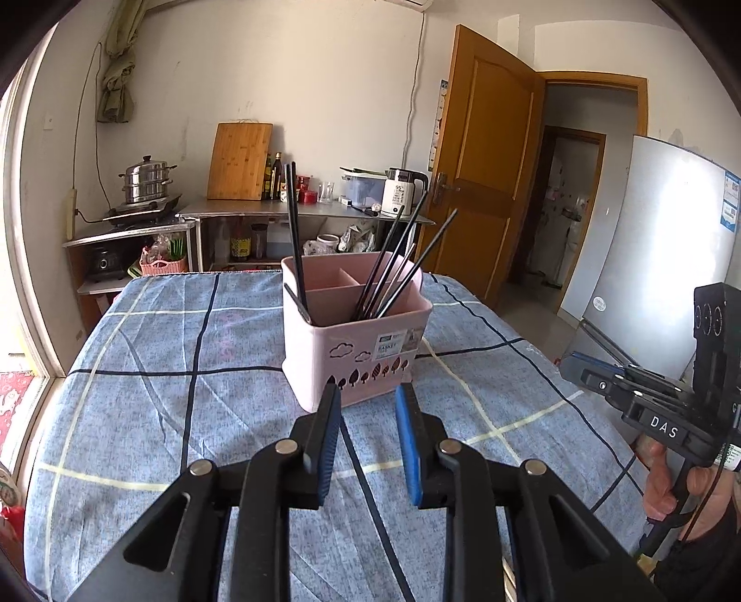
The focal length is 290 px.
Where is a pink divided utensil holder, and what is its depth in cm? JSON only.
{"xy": [369, 356], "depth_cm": 29.0}
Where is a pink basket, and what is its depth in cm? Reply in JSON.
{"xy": [160, 266], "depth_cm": 98.0}
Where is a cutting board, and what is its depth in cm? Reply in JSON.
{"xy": [240, 145], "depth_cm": 118.5}
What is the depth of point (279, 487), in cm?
6.2
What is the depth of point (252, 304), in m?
0.454
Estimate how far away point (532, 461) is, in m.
0.065
